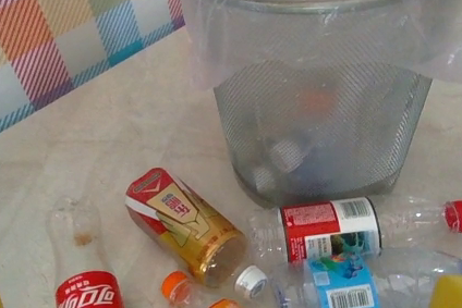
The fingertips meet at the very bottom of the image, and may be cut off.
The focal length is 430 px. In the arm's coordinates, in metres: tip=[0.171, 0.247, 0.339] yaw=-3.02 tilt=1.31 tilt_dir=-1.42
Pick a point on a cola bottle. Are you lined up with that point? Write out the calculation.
Cola bottle: at (87, 299)
Where the gripper would land, going straight down: below the picture
Error right in the picture ≈ -0.148 m
Error up in the picture ≈ 0.151 m
Picture right, in the arm's axes = (cos(yaw), sin(yaw)) = (cos(-3.02), sin(-3.02)) = (-0.993, -0.121)
Picture up, in the arm's axes = (-sin(yaw), cos(yaw)) = (0.121, -0.993)
Move = error right × picture right + error up × picture up = -0.148 × (-0.993, -0.121) + 0.151 × (0.121, -0.993) = (0.165, -0.132) m
Goal = tip + move = (0.171, 0.247) + (0.165, -0.132) = (0.336, 0.115) m
Distance to move = √(0.165² + (-0.132)²) = 0.211 m
Lined up (within 0.02 m)? 0.211 ≥ 0.02, so no
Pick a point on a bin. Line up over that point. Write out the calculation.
Bin: at (332, 127)
Where the gripper would land, going straight down: below the picture
Error right in the picture ≈ 0.090 m
Error up in the picture ≈ 0.251 m
Picture right, in the arm's axes = (cos(yaw), sin(yaw)) = (cos(-3.02), sin(-3.02)) = (-0.993, -0.121)
Picture up, in the arm's axes = (-sin(yaw), cos(yaw)) = (0.121, -0.993)
Move = error right × picture right + error up × picture up = 0.090 × (-0.993, -0.121) + 0.251 × (0.121, -0.993) = (-0.059, -0.260) m
Goal = tip + move = (0.171, 0.247) + (-0.059, -0.260) = (0.112, -0.013) m
Distance to move = √((-0.059)² + (-0.260)²) = 0.267 m
Lined up before moving (within 0.02 m)? 0.267 ≥ 0.02, so no
